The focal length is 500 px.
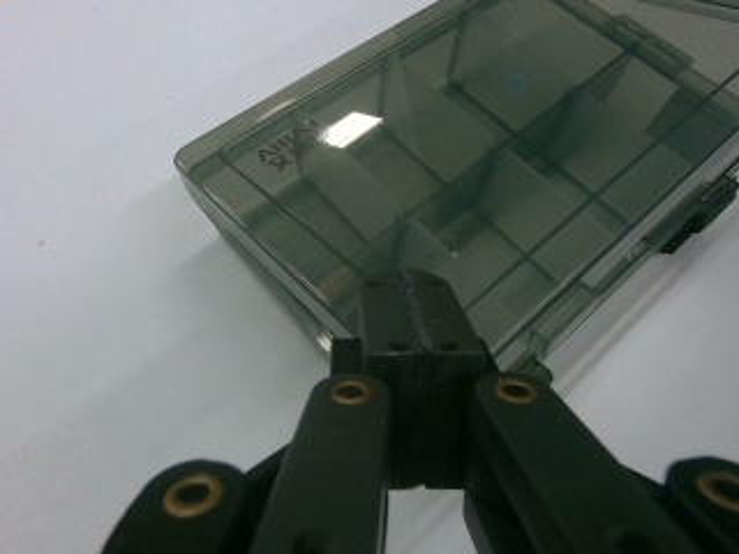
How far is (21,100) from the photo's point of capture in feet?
0.816

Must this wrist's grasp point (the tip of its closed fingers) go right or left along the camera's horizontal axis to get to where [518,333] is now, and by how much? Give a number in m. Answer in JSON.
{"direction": "right", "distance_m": 0.042}

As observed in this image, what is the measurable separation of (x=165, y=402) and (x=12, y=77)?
19.9 cm

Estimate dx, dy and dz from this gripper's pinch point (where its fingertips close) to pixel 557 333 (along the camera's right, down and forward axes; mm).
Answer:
(55, 11, 54)

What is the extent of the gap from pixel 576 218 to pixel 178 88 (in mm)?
202

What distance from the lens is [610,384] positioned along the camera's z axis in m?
0.196

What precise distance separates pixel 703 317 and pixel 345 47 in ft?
0.714

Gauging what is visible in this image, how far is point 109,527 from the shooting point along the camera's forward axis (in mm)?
167

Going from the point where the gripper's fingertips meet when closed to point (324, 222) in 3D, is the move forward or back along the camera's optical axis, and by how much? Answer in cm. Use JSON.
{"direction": "forward", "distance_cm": 6.5}

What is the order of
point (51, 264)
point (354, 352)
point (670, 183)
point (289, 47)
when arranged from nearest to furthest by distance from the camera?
point (354, 352), point (670, 183), point (51, 264), point (289, 47)

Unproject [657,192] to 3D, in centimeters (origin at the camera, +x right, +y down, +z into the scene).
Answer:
(10.6, -3.1, 18.6)

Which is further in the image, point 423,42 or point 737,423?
point 423,42

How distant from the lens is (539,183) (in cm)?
18.7

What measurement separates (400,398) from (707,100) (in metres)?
0.211

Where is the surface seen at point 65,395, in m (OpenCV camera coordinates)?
(-0.114, 0.045, 0.185)

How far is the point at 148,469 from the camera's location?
175 millimetres

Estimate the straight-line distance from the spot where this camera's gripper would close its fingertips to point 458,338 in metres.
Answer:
0.040

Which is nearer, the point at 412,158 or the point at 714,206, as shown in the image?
the point at 714,206

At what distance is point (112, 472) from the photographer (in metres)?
0.174

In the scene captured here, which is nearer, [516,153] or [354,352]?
[354,352]

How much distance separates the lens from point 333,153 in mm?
192

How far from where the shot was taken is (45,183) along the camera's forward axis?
227 millimetres

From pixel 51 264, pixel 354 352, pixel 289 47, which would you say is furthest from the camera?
pixel 289 47

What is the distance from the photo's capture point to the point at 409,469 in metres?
0.074

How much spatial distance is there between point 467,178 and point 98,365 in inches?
6.30

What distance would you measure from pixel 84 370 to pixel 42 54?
7.24 inches

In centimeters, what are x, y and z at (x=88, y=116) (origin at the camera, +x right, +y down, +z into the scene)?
(-13.9, -8.0, 24.5)
